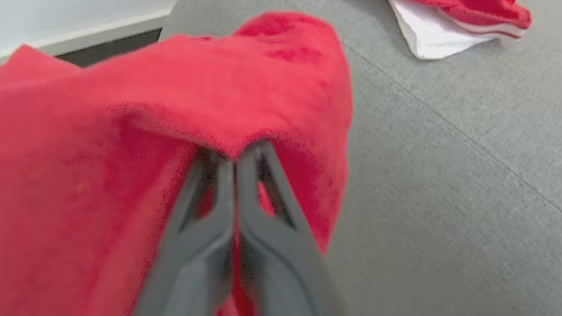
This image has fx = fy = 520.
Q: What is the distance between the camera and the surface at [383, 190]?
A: 41.3 cm.
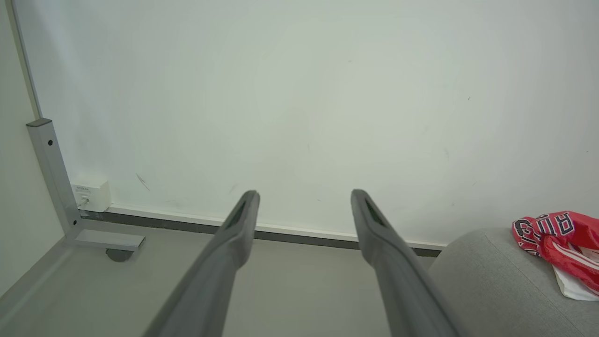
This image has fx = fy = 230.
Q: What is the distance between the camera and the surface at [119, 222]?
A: 71.8 cm.
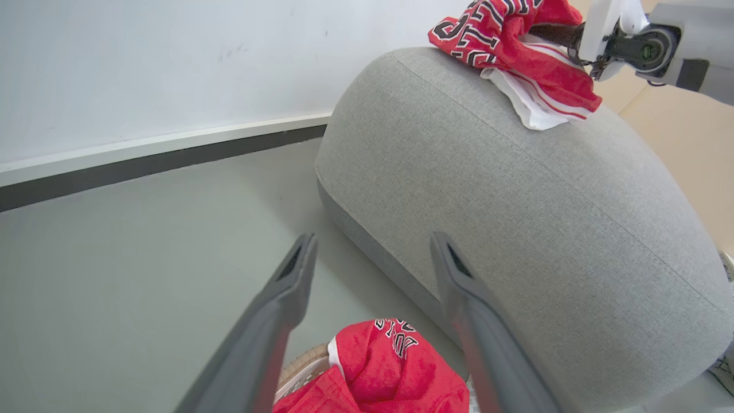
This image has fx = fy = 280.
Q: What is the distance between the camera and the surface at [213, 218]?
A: 46.9 cm.
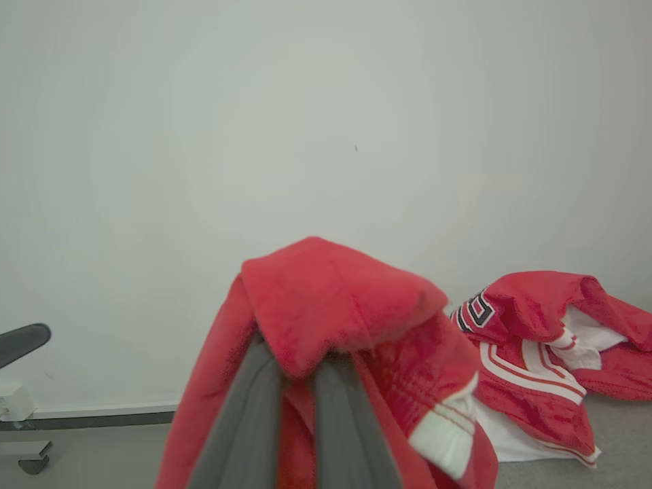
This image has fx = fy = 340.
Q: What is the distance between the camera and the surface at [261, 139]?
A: 61.7 cm.
